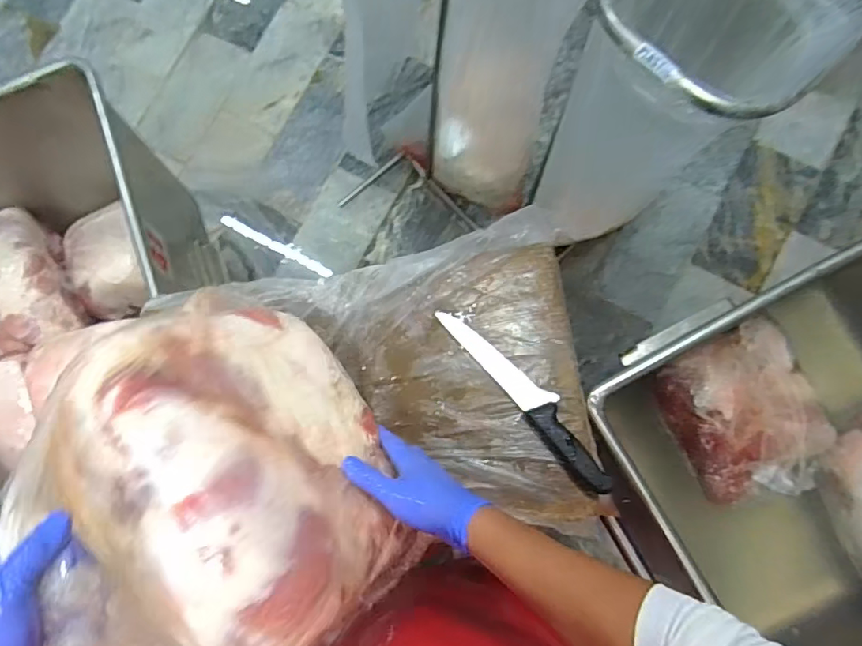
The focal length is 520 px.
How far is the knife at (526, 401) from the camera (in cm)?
68.2
